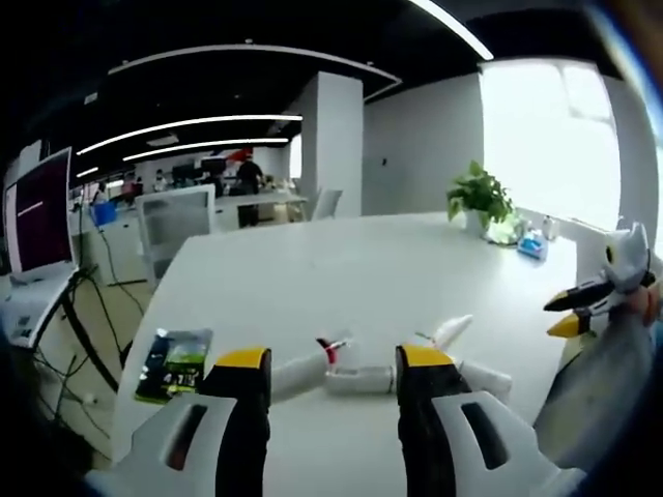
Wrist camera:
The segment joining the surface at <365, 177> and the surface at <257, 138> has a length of 339 cm.
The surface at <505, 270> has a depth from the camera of 55 cm.
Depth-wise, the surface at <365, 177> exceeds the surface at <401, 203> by 65 cm.
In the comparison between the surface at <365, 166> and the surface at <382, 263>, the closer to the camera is the surface at <382, 263>.
